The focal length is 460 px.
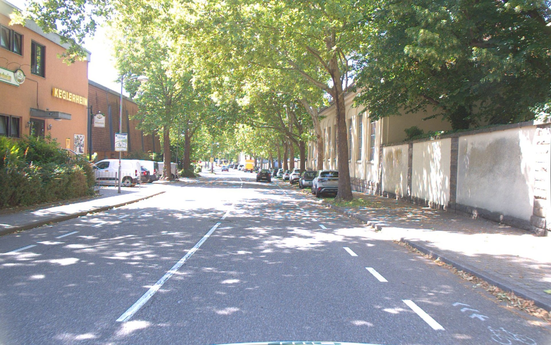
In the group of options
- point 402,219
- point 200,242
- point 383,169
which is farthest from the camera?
point 383,169

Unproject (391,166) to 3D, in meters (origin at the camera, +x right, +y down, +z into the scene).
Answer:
(6.18, -0.18, 25.79)

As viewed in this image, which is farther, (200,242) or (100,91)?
(100,91)

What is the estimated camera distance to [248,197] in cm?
2474

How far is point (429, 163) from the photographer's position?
19383mm

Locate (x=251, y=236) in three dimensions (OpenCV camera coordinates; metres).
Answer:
(-0.66, 1.46, 10.67)

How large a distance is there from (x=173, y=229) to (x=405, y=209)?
31.8 ft

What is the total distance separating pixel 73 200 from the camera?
17777 millimetres

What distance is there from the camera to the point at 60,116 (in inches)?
842

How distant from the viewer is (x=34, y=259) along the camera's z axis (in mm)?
7701

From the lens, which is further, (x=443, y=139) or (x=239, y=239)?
(x=443, y=139)

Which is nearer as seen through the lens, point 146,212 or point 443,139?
point 146,212

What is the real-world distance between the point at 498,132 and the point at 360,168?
20.3 meters

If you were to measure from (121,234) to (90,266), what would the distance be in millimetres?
3448

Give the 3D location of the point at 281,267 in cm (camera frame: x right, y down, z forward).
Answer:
(3, 146, 729)

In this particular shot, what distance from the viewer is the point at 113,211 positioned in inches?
627

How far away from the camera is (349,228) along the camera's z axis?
41.0 feet

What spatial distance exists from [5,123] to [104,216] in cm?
861

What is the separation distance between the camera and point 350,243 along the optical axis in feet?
32.7

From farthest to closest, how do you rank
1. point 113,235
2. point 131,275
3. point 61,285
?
point 113,235
point 131,275
point 61,285

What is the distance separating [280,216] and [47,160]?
11.3 m

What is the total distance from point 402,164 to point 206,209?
435 inches

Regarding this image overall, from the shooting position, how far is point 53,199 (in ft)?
54.5
